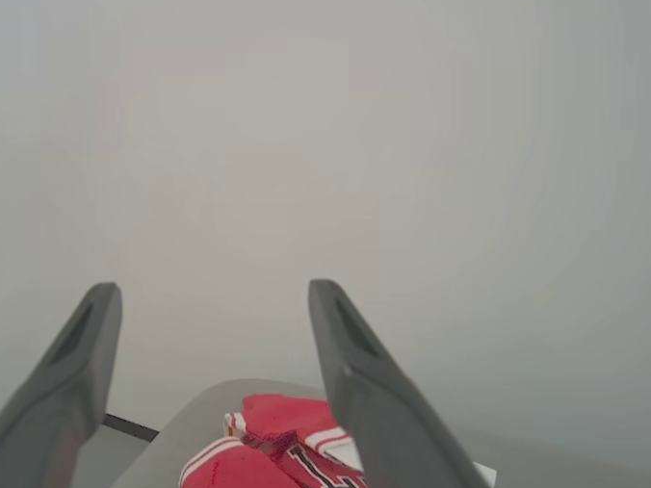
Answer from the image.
Q: does the camera sit more than 45 cm from the spot at pixel 645,387
A: Yes
Q: Find a pale wall and give the pixel.
A: 226,76
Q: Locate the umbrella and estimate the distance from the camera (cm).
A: I can't tell, because I don't see any umbrella.
